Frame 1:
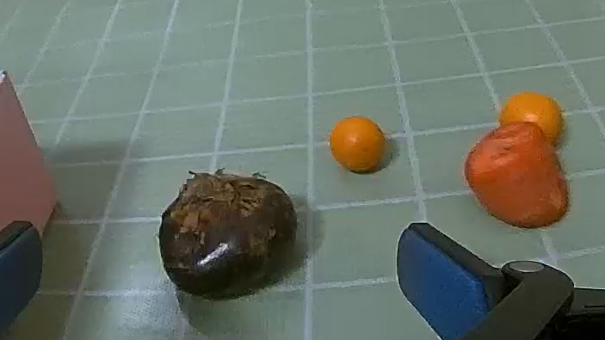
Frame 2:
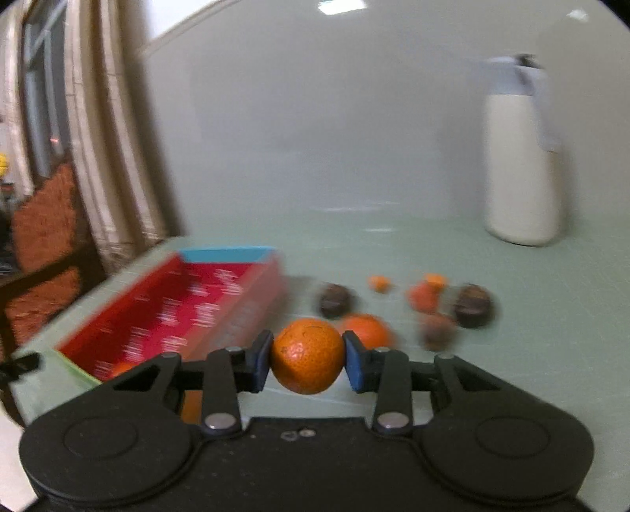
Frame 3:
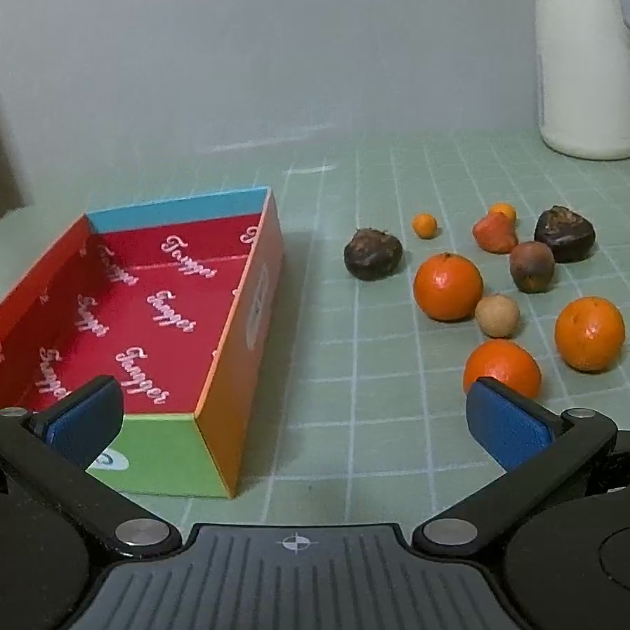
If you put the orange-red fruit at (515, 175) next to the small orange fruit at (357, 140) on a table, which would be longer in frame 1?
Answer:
the orange-red fruit
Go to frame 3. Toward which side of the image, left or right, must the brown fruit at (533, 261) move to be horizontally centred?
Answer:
left
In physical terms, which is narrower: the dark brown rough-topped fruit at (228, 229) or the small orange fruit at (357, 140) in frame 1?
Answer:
the small orange fruit
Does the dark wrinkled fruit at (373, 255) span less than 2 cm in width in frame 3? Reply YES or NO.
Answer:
NO
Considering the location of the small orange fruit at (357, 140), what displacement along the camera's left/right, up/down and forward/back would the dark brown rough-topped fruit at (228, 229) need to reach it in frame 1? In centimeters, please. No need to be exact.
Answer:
4 cm right / 2 cm up / 3 cm forward
